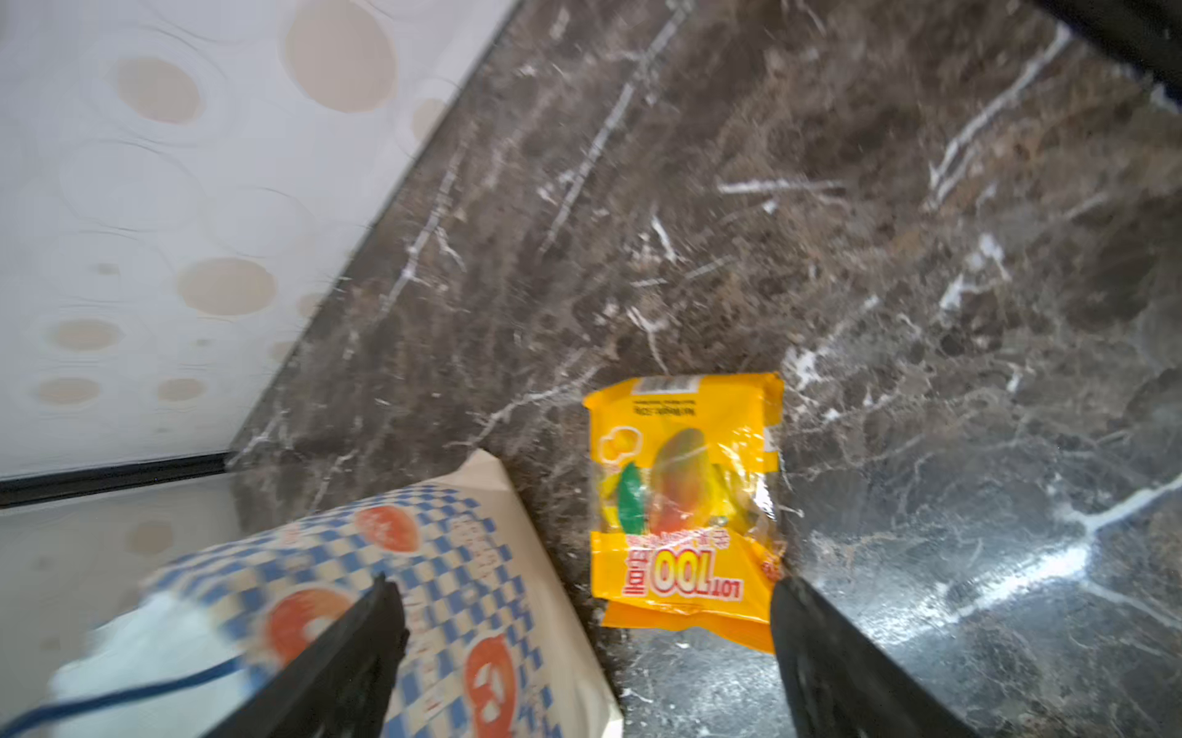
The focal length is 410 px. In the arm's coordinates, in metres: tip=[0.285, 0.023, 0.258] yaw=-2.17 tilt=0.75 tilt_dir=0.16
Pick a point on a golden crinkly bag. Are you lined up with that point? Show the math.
Golden crinkly bag: pixel (687, 547)
Spot straight below the gripper: (748, 469)
Offset right in the image ≈ -0.043 m
Offset up in the image ≈ -0.055 m
Image right, in the arm's axes = (cos(yaw), sin(yaw)) = (cos(-2.17), sin(-2.17)) = (-0.564, -0.826)
Image up, in the arm's axes = (-sin(yaw), cos(yaw)) = (0.826, -0.564)
Move = offset right * image right + offset up * image up = -0.043 * (-0.564, -0.826) + (-0.055) * (0.826, -0.564) = (-0.021, 0.067) m
Goal = tip + move = (0.285, 0.023) + (-0.021, 0.067) = (0.264, 0.090) m
Length of the move = sqrt((-0.021)^2 + 0.067^2) = 0.070 m
Lined up (within 0.02 m)? 0.070 >= 0.02, so no
